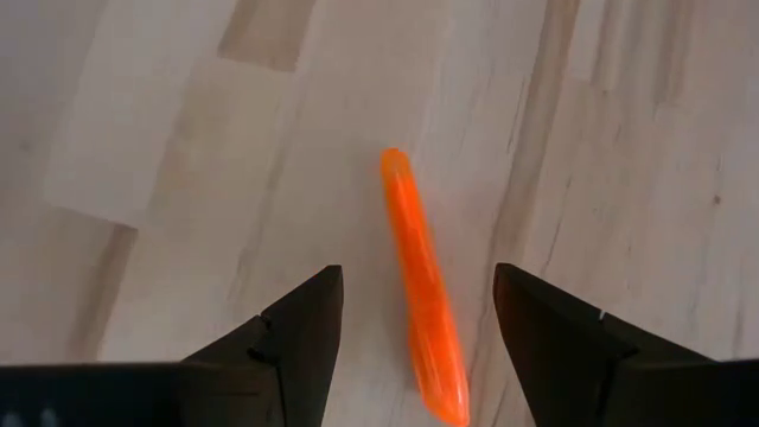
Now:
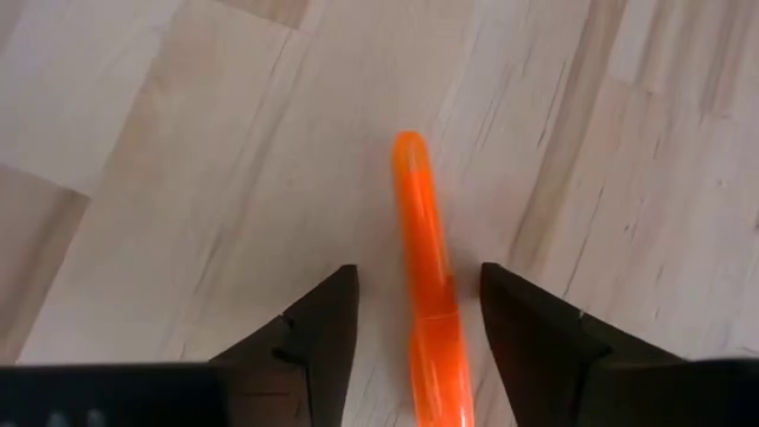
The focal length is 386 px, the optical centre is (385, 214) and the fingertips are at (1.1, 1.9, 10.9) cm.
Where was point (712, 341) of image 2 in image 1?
[681, 309]
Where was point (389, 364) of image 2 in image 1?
[393, 347]
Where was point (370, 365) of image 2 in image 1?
[377, 348]
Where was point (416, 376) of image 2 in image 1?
[417, 357]
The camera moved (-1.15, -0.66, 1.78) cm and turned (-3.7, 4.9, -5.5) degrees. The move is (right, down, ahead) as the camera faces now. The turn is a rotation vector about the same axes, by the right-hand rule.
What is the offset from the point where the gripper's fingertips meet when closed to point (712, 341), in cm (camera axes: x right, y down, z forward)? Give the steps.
Same point in image 1: (681, 309)
Lens distortion: small
Without the rotation = (681, 309) rotated by (3.7, -4.9, 5.5) degrees = (619, 303)
Parallax in x = 619 - 712 = -93 px
Pixels from centre = 619 - 385 = 234 px
Depth = (focal length × move right - pixels from centre × move ahead) / parallax = (386 × (-1.15) - 234 × 1.78) / (-93) = (-443.9 - 416.52) / (-93) = -860.42 / (-93) = 9.3 cm
Right of the camera = (x - centre x) × depth / focal length = (712 - 385) × 9.3 / 386 = 7.9 cm
Down from the camera = (y - centre y) × depth / focal length = (341 - 214) × 9.3 / 386 = 3.1 cm
From the fingertips = (right, down, depth) - fingertips = (7.9, 3.1, 9.3) - (1.1, 1.9, 10.9) = (6.8, 1.2, -1.6) cm
Between the fingers? no
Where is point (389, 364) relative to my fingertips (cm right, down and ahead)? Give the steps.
Same point in image 1: (393, 347)
Lens distortion: small
Without the rotation = (393, 347) rotated by (3.7, -4.9, 5.5) degrees = (349, 319)
Parallax in y = 319 - 364 = -45 px
Pixels from centre = 319 - 214 = 105 px
Depth = (focal length × move down - pixels from centre × move ahead) / parallax = (386 × (-0.66) - 105 × 1.78) / (-45) = (-254.76 - 186.9) / (-45) = -441.66 / (-45) = 9.8 cm
Right of the camera = (x - centre x) × depth / focal length = (389 - 385) × 9.8 / 386 = 0.1 cm
Down from the camera = (y - centre y) × depth / focal length = (364 - 214) × 9.8 / 386 = 3.8 cm
From the fingertips = (right, down, depth) - fingertips = (0.1, 3.8, 9.8) - (1.1, 1.9, 10.9) = (-1.0, 1.9, -1.1) cm
Between the fingers? maybe
